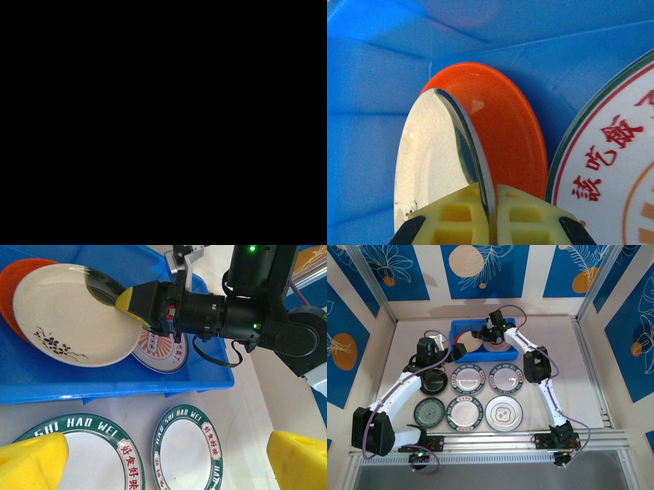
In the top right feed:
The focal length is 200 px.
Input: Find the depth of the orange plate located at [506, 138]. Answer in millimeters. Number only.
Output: 134
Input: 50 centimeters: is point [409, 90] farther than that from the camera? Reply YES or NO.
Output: NO.
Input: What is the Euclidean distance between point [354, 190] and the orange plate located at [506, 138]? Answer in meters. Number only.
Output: 0.144
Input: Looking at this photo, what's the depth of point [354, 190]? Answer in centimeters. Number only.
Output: 17.4
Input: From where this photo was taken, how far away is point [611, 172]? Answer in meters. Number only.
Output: 0.097
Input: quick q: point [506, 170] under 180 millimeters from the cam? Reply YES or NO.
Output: YES.
